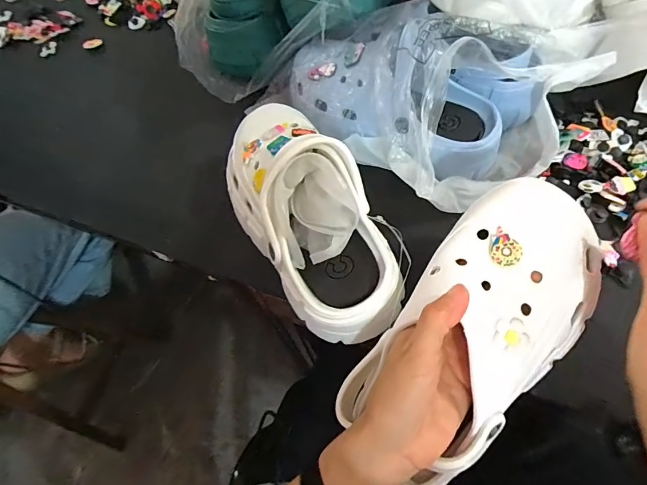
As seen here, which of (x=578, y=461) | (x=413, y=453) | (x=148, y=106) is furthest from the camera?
(x=148, y=106)

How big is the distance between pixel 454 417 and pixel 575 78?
338 mm

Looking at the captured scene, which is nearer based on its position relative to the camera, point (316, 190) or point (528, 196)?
point (528, 196)

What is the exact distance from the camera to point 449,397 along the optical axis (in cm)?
26.8

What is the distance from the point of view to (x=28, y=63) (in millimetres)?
641

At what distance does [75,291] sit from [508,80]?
907 millimetres

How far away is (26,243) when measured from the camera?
708 millimetres

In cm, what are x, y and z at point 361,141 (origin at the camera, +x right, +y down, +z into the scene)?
(4.1, -10.5, 40.5)

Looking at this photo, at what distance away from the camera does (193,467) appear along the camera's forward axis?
1.009m

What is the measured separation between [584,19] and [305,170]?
38.1cm

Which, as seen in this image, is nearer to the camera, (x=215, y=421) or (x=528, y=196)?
(x=528, y=196)

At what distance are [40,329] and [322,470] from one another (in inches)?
33.34

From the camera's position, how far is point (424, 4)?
397mm

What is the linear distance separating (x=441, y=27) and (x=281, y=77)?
19.6 centimetres

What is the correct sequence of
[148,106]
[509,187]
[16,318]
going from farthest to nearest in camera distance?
[148,106] > [16,318] > [509,187]

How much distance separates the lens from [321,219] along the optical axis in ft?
1.101

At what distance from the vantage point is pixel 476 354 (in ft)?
0.851

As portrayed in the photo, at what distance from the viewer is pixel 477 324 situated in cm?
26.4

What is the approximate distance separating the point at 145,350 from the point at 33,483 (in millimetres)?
404

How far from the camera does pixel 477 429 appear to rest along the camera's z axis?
259mm

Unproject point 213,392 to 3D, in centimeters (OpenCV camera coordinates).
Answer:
(-28.5, 39.3, 108.7)

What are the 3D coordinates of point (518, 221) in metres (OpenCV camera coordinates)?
(0.139, -0.015, 0.271)

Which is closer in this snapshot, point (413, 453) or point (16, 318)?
point (413, 453)
